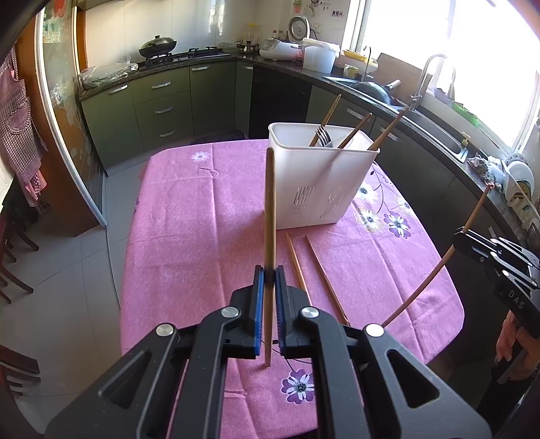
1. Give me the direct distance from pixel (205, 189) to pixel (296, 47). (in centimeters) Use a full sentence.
The distance separating pixel (205, 189) and pixel (296, 47) is roughly 140.0 centimeters.
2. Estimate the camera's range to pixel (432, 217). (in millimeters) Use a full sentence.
Pixel (432, 217) lies at roughly 648 millimeters from the camera.
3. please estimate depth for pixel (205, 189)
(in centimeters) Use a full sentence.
From where the picture was taken, pixel (205, 189) is about 38.2 centimeters away.
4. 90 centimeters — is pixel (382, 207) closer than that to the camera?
yes
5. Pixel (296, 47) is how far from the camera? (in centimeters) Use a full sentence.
Pixel (296, 47) appears at a camera distance of 107.8 centimeters.
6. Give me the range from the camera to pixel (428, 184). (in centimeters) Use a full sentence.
Pixel (428, 184) lies at roughly 62.1 centimeters from the camera.
